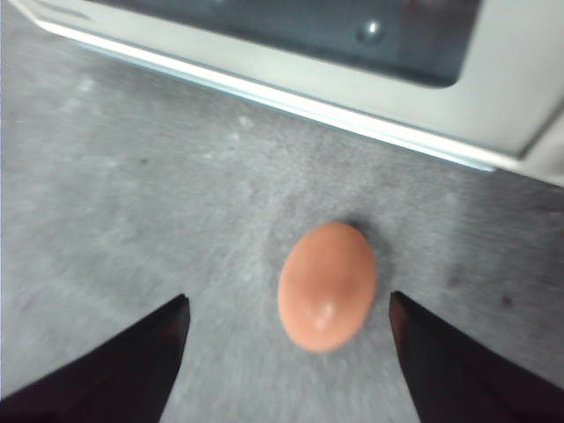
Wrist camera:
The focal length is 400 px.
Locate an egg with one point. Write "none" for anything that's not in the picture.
(x=326, y=285)
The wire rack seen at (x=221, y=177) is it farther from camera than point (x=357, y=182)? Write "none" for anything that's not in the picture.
none
